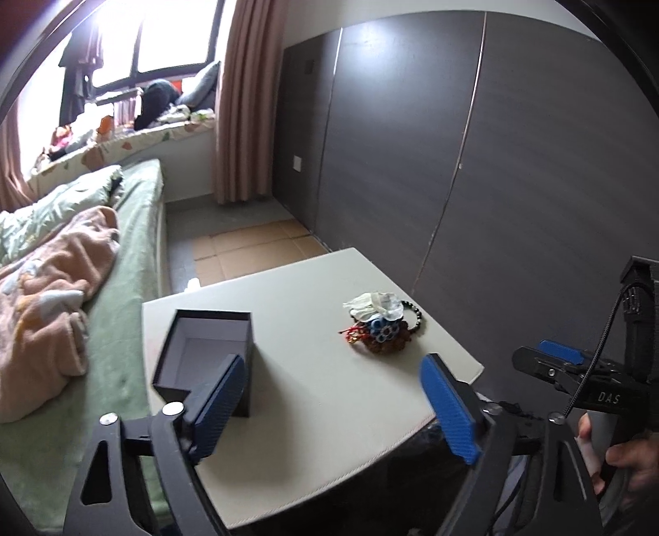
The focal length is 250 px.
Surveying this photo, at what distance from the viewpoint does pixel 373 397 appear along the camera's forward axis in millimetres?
290

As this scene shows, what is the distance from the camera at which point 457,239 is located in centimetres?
68.1

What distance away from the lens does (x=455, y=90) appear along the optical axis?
496mm

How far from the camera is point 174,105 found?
132.3cm

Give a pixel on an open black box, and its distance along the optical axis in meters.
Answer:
(206,354), 0.301 meters

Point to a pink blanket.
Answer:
(45, 288)

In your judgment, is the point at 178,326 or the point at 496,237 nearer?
the point at 178,326

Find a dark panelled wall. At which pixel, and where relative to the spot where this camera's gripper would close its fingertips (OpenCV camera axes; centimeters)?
[473,165], offset (39.0, -36.7, 42.5)

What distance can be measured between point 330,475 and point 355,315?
20.6cm

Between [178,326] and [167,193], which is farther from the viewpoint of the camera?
[167,193]

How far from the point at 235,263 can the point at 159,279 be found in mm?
540

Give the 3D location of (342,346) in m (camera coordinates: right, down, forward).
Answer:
(0.015, 0.083, 0.350)

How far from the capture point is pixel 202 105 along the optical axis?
128.3 centimetres

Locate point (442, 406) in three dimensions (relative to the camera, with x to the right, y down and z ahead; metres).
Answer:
(0.044, 0.048, 0.086)

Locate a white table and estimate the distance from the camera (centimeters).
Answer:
[313,404], 27.6 centimeters

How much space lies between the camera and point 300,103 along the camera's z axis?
1.19m

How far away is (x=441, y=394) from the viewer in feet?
0.29

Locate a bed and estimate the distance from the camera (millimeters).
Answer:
(123, 255), 440 millimeters

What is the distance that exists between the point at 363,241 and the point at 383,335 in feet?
2.59

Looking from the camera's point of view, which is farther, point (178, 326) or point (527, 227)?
point (527, 227)

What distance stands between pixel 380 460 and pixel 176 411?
0.804 ft

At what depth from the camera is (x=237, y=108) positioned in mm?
1205
